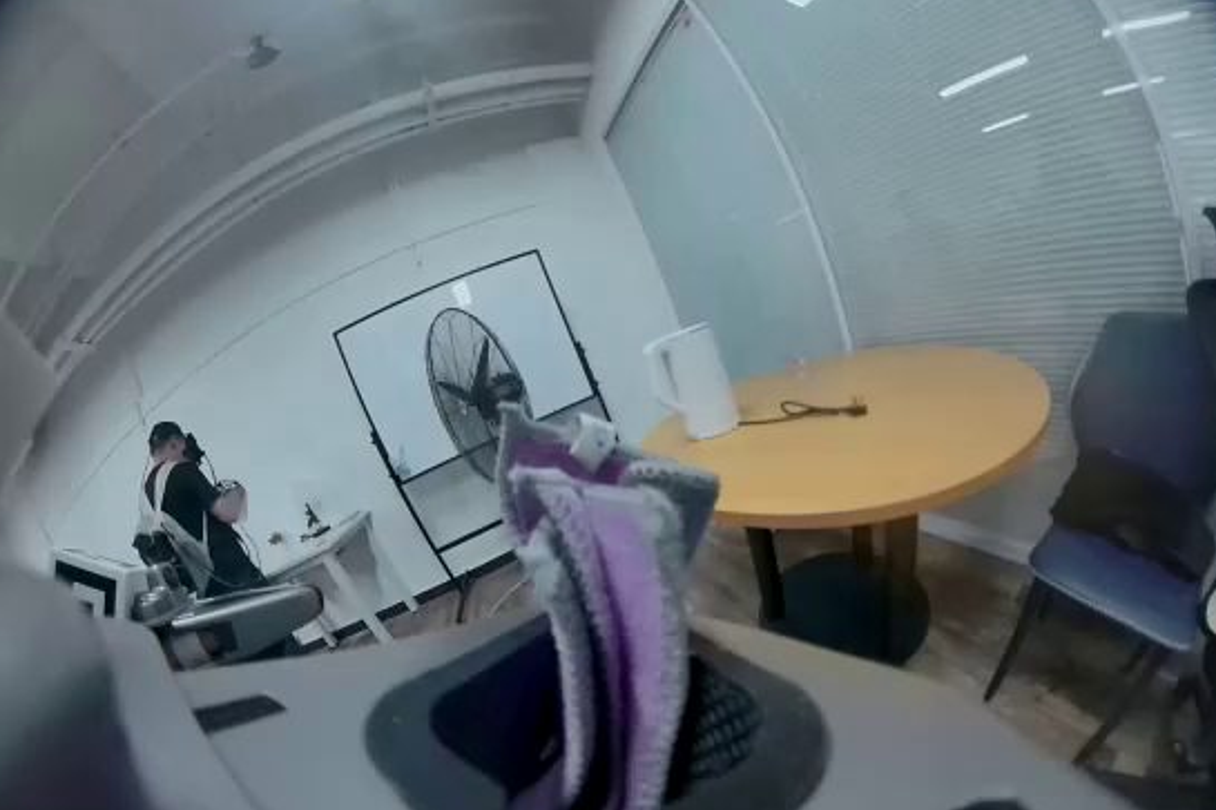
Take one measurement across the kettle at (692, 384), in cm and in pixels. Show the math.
True size ≈ 16.8 cm
Opposite edges: (658, 397), (725, 373)
Size in pixels = √((725 - 658)² + (397 - 373)²) = 71 px
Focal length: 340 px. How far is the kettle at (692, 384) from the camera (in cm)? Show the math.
Depth = focal length · true size / size in pixels = 340 · 16.8 / 71 = 80.5 cm
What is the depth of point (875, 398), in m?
0.62
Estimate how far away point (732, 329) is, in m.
1.67
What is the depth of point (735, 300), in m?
1.56
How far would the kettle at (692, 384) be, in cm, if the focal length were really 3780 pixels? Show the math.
Depth = focal length · true size / size in pixels = 3780 · 16.8 / 71 = 894.4 cm
